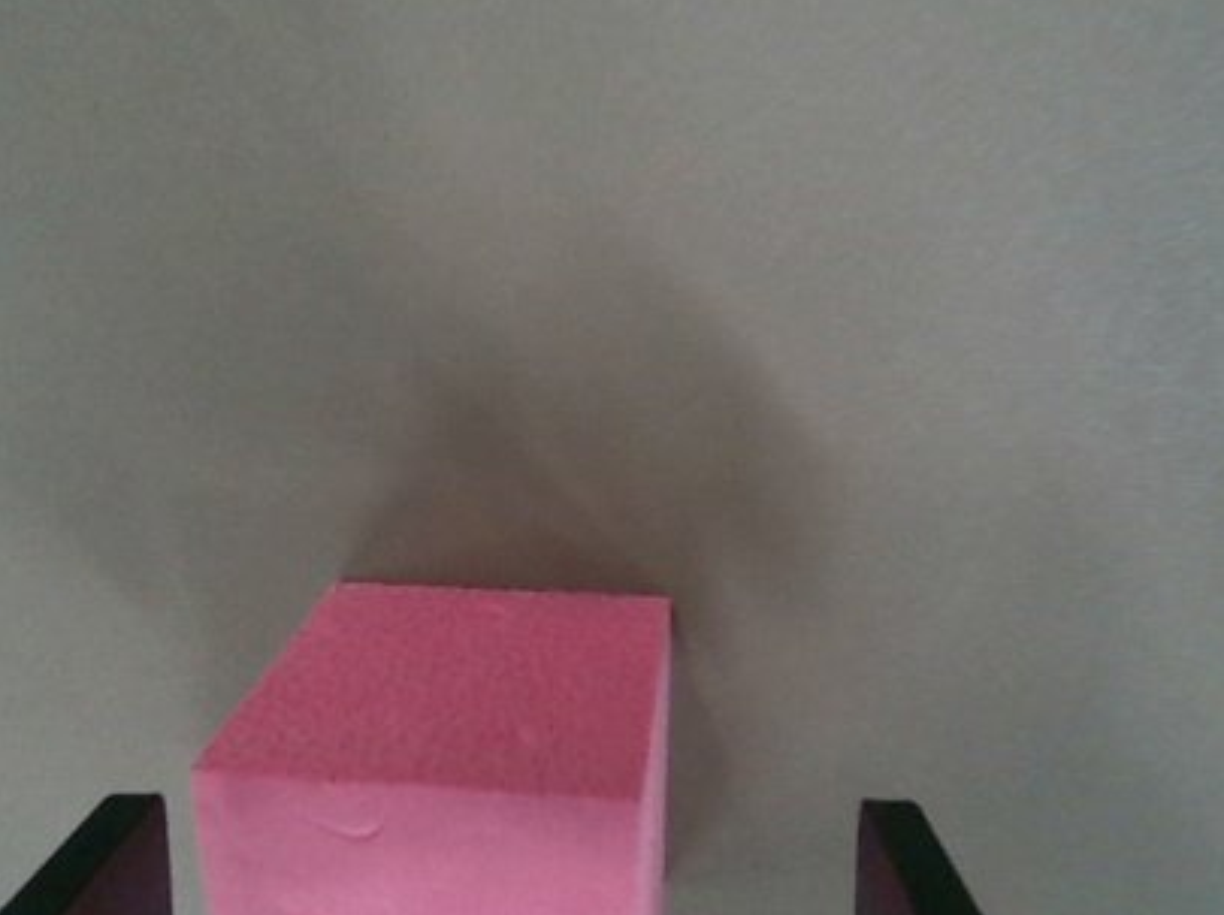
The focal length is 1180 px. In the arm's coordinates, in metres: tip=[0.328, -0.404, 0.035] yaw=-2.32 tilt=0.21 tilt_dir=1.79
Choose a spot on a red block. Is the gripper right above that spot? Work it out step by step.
Red block: at (445, 850)
Going straight down, the gripper lands at: (513, 865)
Gap right in the picture ≈ -0.005 m
Gap up in the picture ≈ 0.014 m
Picture right, in the arm's axes = (cos(yaw), sin(yaw)) = (cos(-2.32), sin(-2.32)) = (-0.681, -0.732)
Picture up, in the arm's axes = (-sin(yaw), cos(yaw)) = (0.732, -0.681)
Move = gap right × picture right + gap up × picture up = -0.005 × (-0.681, -0.732) + 0.014 × (0.732, -0.681) = (0.014, -0.006) m
Goal = tip + move = (0.328, -0.404) + (0.014, -0.006) = (0.342, -0.410) m
Length of the move = √(0.014² + (-0.006)²) = 0.015 m
Lined up (within 0.02 m)? 0.015 < 0.02, so yes
